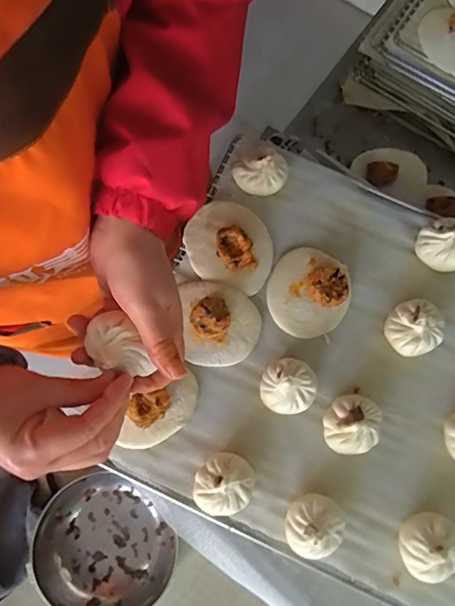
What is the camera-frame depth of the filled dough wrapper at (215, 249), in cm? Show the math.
Opposite edges: (236, 203), (236, 288)
True size across the line of sight ≈ 9.2 cm
Size in pixels = 288 − 203 = 85 px
Focal length ≈ 460 px
Distance = focal length × true size ÷ size in pixels = 460 × 9.2 ÷ 85 = 49.8 cm
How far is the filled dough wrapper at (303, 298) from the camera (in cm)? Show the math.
Opposite edges: (308, 247), (308, 339)
True size across the line of sight ≈ 9.7 cm
Size in pixels = 339 − 247 = 92 px
Distance = focal length × true size ÷ size in pixels = 460 × 9.7 ÷ 92 = 48.5 cm
